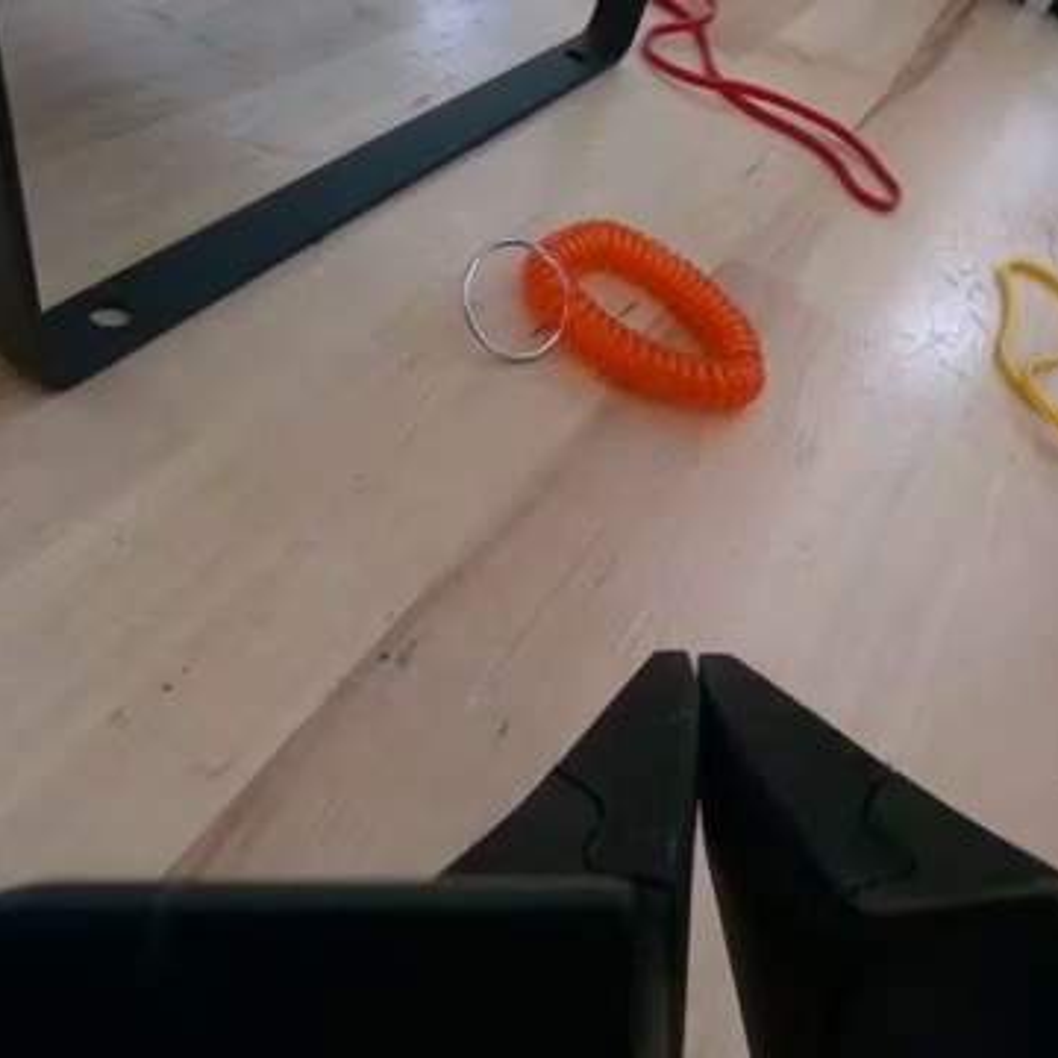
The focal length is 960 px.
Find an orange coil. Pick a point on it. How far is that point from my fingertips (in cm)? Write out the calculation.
Where the fingertips would meet: at (701, 704), depth ≈ 11.0 cm
Orange coil: at (712, 383), depth ≈ 20.6 cm
Forward = object depth - fingertip depth = 20.6 - 11.0 = 9.6 cm
Right of the fingertips ≈ 1.1 cm
Down from the fingertips ≈ -5.2 cm
Total distance = √(forward² + right² + down²) = √(9.6² + 1.1² + (-5.2)²) = 11.0 cm
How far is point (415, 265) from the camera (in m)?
0.205
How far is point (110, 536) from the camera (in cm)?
14.5
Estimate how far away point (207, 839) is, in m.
0.125
